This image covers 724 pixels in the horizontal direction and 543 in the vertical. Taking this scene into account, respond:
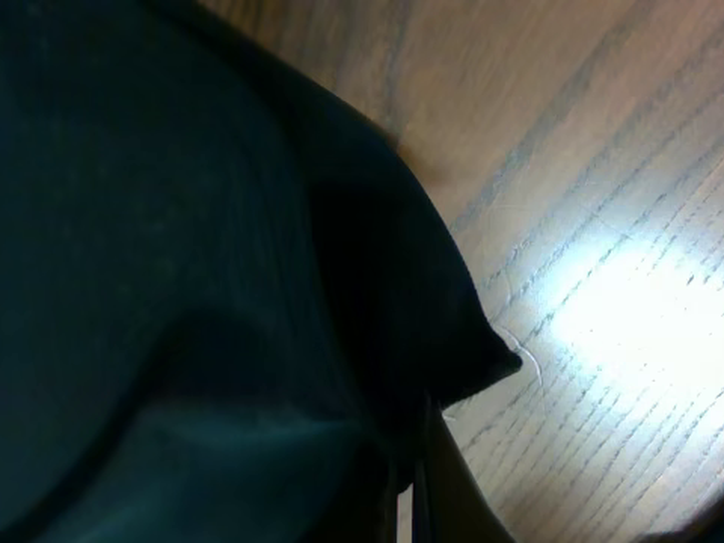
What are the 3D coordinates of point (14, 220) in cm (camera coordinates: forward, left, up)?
(20.0, 13.4, 2.0)

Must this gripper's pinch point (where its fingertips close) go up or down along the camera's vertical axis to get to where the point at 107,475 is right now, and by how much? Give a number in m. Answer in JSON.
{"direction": "down", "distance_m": 0.060}

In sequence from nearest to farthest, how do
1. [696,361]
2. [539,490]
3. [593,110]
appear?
[593,110] → [696,361] → [539,490]

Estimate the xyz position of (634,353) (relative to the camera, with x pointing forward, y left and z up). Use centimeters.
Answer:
(18.6, -10.9, -3.3)

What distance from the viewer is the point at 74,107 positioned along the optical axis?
0.180m

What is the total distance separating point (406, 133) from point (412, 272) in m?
0.050

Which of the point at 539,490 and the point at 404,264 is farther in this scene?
the point at 539,490

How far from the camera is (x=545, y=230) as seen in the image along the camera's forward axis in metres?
0.174

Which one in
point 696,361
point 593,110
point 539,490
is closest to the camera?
point 593,110

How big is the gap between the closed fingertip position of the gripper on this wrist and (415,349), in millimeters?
98

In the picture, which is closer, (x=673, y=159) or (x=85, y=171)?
(x=673, y=159)

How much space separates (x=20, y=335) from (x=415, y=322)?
16.7 cm

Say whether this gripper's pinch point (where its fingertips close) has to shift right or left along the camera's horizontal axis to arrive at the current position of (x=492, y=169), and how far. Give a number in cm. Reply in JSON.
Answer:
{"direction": "right", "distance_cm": 3.8}

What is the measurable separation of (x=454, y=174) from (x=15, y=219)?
16.9cm

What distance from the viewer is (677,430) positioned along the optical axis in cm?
19.5

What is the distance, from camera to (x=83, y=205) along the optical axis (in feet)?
0.633

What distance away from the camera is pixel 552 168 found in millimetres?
166

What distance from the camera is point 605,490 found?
213 mm

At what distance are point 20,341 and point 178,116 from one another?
123mm

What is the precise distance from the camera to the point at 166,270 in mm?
197

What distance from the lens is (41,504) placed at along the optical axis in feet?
0.808

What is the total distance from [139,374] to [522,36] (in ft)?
0.647

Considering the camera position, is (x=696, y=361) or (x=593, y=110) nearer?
(x=593, y=110)

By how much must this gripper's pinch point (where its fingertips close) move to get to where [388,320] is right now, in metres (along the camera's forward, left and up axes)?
(0.094, -0.002, 0.016)

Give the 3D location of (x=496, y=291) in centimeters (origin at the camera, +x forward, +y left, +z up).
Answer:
(18.6, -5.3, -0.8)

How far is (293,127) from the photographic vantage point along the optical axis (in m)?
0.171

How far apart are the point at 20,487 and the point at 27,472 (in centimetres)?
1.1
